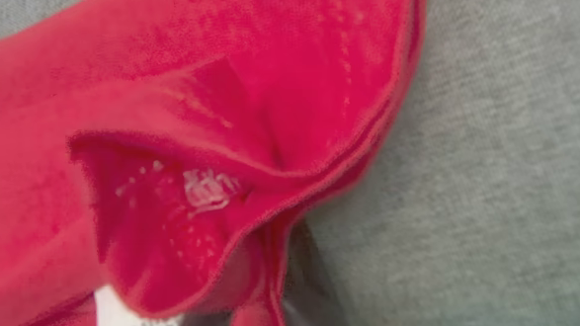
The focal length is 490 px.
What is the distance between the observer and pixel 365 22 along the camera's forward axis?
85 mm

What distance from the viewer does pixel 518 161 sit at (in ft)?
0.27

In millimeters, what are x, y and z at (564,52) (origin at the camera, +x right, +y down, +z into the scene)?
(44, -18, 81)

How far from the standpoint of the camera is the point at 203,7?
9.6cm

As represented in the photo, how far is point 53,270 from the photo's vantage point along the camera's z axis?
9.9cm

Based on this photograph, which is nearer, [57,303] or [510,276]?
[510,276]

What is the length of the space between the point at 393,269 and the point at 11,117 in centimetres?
9.4

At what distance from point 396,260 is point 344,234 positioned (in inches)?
0.40

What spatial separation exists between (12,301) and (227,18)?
77 millimetres

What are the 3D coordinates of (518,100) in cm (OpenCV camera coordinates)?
(3.7, -1.0, 8.2)

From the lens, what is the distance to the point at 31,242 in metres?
0.11

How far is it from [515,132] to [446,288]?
0.03 meters

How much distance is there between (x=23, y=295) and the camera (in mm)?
101

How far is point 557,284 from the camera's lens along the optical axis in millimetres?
76

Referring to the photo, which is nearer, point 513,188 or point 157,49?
point 513,188

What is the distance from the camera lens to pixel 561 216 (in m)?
0.08

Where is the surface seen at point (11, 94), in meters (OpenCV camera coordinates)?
(-0.067, -0.017, 0.112)

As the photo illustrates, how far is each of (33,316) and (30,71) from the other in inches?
2.21

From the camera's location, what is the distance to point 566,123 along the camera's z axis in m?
0.08

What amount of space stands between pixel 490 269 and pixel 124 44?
3.27 inches
